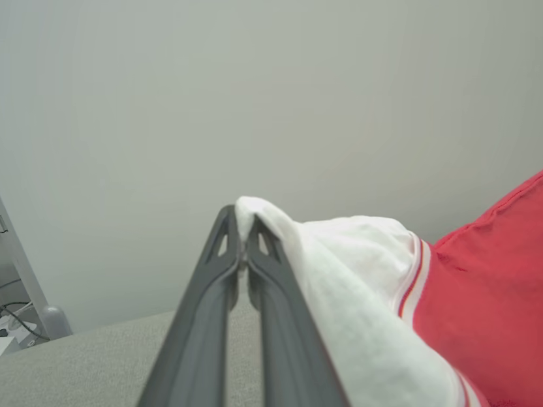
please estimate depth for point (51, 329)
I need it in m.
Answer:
I'd say 0.616 metres.
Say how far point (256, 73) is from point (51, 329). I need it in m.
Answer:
The distance is about 0.657 metres.
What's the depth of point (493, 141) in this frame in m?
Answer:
It's 0.691 metres away.
